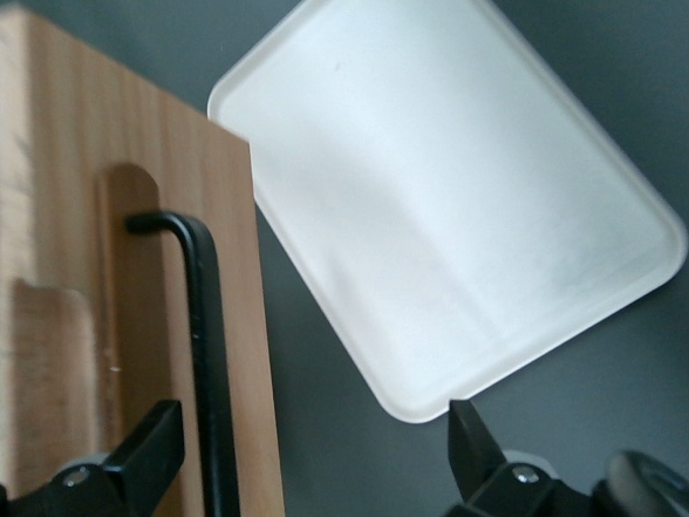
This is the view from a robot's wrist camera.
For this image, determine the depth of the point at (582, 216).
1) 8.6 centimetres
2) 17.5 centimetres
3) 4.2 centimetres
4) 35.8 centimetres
4

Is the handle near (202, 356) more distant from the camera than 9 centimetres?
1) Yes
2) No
1

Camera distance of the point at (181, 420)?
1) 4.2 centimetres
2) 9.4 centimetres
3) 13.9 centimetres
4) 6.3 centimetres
3

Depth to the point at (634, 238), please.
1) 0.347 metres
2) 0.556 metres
1

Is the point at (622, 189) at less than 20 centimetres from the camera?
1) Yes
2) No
2

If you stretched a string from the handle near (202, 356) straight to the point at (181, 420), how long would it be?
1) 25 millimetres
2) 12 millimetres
1

